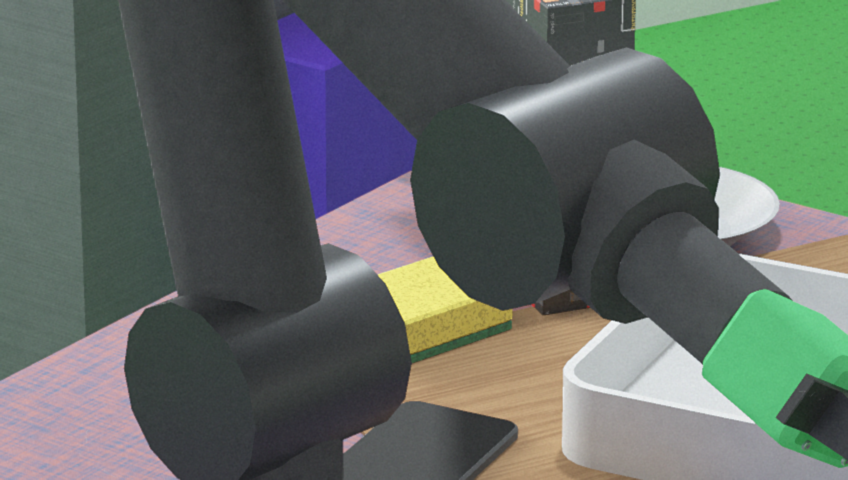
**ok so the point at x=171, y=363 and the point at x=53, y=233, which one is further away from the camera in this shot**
The point at x=53, y=233.

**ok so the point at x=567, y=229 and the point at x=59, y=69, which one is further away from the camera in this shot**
The point at x=59, y=69.

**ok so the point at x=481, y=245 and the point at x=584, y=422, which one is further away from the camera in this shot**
The point at x=584, y=422.

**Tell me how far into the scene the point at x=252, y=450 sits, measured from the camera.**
Approx. 5.8 feet.

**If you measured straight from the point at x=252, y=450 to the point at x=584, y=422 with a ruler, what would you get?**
Approx. 1.0 feet.

